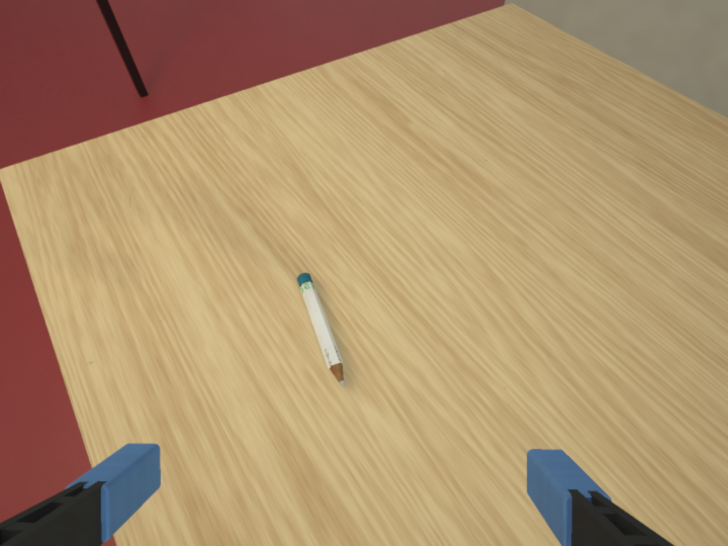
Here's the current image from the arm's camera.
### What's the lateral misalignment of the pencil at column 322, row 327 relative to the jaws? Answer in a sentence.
The left/right displacement of the pencil at column 322, row 327 relative to the tool tip is 27 mm to the left.

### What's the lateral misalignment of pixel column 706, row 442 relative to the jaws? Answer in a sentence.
The left/right displacement of pixel column 706, row 442 relative to the tool tip is 214 mm to the right.

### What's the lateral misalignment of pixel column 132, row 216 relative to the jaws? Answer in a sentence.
The left/right displacement of pixel column 132, row 216 relative to the tool tip is 190 mm to the left.

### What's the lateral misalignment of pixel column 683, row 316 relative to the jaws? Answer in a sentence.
The left/right displacement of pixel column 683, row 316 relative to the tool tip is 237 mm to the right.

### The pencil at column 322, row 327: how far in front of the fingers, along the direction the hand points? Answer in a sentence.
Measured along the approach axis, the fingertips are short of the pencil at column 322, row 327 by 159 mm.

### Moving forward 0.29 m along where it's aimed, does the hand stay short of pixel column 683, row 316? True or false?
false

